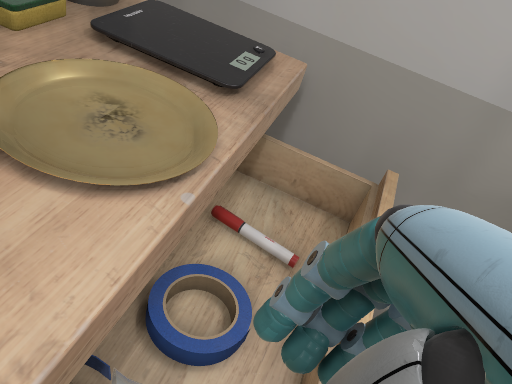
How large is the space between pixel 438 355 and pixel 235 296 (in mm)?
425

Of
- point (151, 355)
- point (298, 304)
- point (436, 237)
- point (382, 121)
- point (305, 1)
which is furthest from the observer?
point (382, 121)

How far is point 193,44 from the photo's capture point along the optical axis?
23.71 inches

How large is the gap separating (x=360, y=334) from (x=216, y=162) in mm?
269

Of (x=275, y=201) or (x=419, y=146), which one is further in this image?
(x=419, y=146)

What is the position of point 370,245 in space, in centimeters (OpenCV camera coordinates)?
(3.9, 1.8, 15.0)

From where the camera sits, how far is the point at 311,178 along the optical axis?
0.670m

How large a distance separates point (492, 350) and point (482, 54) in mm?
755

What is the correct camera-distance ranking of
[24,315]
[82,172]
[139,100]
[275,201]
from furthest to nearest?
[275,201] > [139,100] > [82,172] > [24,315]

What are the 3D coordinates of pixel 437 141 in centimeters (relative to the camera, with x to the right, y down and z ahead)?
(33.2, -9.2, 80.9)

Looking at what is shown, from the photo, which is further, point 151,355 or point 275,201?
point 275,201

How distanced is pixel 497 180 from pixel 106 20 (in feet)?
2.325

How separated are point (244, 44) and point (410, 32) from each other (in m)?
0.286

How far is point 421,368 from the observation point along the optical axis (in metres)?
0.082

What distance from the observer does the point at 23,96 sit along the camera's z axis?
438 mm

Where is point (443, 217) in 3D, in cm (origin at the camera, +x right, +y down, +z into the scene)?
(4.9, 0.7, 11.6)

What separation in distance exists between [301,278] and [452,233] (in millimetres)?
98

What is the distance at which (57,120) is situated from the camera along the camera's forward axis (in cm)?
42.4

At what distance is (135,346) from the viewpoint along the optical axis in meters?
0.445

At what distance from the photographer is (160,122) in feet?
1.538

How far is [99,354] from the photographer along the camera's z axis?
1.407 ft

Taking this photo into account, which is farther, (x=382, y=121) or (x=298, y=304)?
(x=382, y=121)

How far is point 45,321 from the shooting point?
0.898 ft
